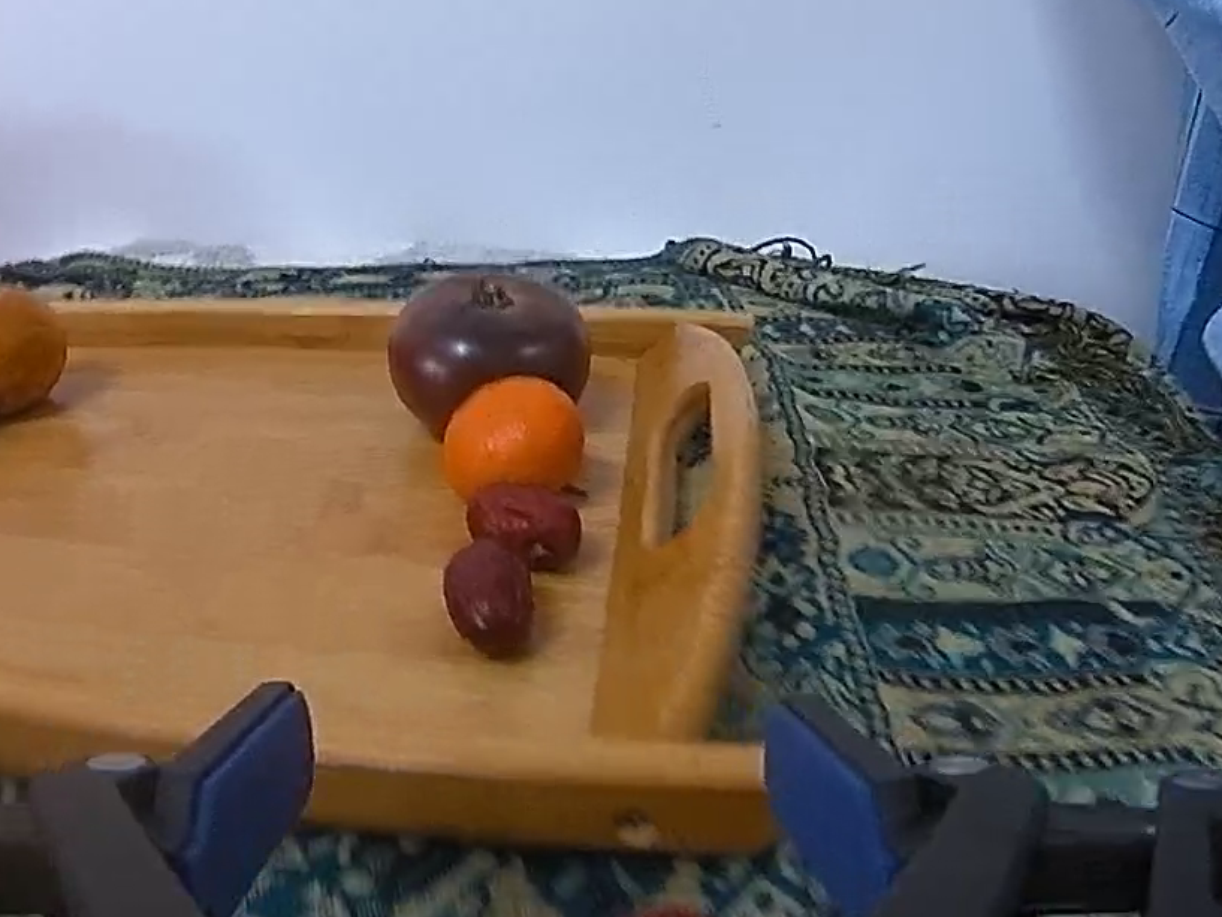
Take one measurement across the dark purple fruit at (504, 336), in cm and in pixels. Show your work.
True span ~ 6.3 cm
Opposite edges: (389, 369), (581, 316)
Span in the image = sqrt((581 - 389)**2 + (369 - 316)**2) = 199 px
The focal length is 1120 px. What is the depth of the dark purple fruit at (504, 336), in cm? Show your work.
Depth = focal length * true span / span in the image = 1120 * 6.3 / 199 = 35.5 cm
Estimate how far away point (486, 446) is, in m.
0.304
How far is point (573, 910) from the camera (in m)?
0.198
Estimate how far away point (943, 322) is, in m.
0.473
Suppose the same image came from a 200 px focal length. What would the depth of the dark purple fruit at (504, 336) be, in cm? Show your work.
Depth = focal length * true span / span in the image = 200 * 6.3 / 199 = 6.3 cm
